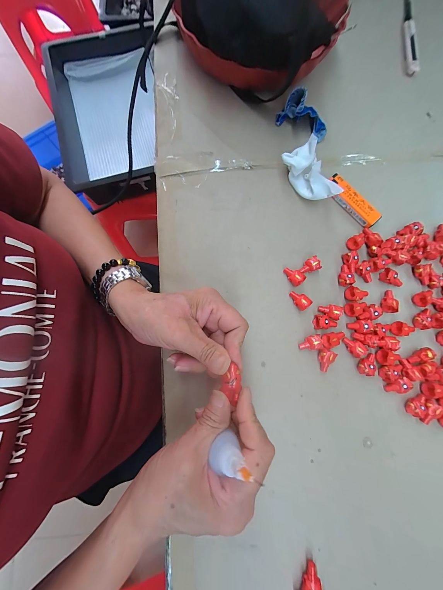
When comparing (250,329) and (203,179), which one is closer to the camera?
(250,329)

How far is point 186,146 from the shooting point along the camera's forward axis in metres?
0.304

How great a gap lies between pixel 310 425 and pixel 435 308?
0.679ft

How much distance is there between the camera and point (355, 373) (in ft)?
0.812

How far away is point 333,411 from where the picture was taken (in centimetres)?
23.8

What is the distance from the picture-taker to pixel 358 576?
8.26 inches

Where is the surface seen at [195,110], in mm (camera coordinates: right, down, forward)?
(-38, -266, 314)

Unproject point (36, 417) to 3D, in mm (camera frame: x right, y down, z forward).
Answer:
(-136, 91, 161)

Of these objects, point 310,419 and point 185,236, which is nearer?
point 310,419

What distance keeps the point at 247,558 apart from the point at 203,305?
0.253 meters

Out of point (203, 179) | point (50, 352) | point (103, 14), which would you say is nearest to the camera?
point (50, 352)

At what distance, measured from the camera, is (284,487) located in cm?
22.4

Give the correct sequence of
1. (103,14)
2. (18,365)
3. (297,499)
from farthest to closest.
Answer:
(103,14) → (297,499) → (18,365)

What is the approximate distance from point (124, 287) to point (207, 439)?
0.151m

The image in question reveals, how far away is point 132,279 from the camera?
22.1 centimetres

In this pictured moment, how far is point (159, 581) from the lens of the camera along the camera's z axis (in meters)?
0.705

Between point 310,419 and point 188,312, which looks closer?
point 188,312

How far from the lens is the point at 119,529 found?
15.0cm

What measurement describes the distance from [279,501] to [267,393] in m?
0.104

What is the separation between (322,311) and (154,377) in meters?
0.225

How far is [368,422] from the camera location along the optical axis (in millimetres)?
238

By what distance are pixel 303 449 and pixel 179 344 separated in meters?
0.179

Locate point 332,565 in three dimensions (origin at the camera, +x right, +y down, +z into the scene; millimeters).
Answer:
(107, 263, 211)
